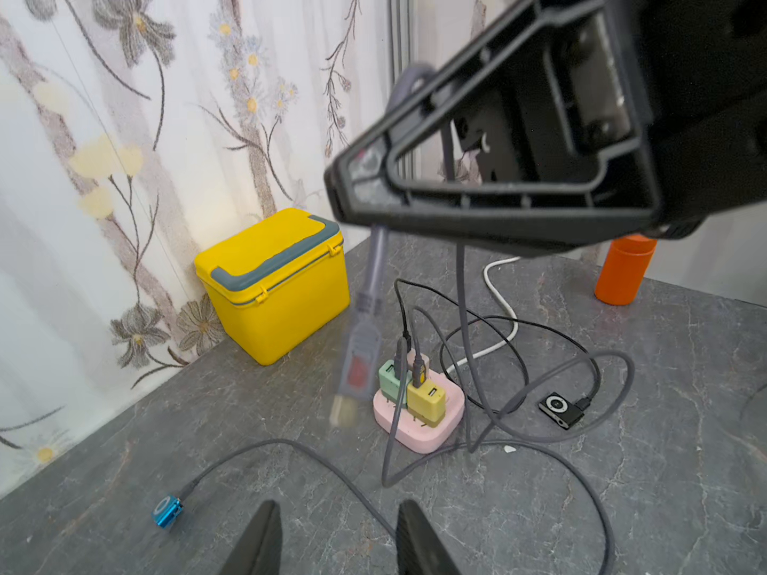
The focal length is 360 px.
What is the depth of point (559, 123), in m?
0.100
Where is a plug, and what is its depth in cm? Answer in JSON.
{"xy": [169, 510], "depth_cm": 40.4}
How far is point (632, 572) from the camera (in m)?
0.325
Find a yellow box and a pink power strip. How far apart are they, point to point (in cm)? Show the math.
Yellow box: at (272, 274), depth: about 52.2 cm
Pink power strip: at (421, 436), depth: about 42.6 cm
Gap in the image plane: about 27.2 cm
Depth gap = 52.2 - 42.6 = 9.6 cm
Straight-line distance = sqrt(gap in the image plane^2 + depth gap^2) = sqrt(27.2^2 + 9.6^2) = 28.8 cm
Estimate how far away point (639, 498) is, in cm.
36.8
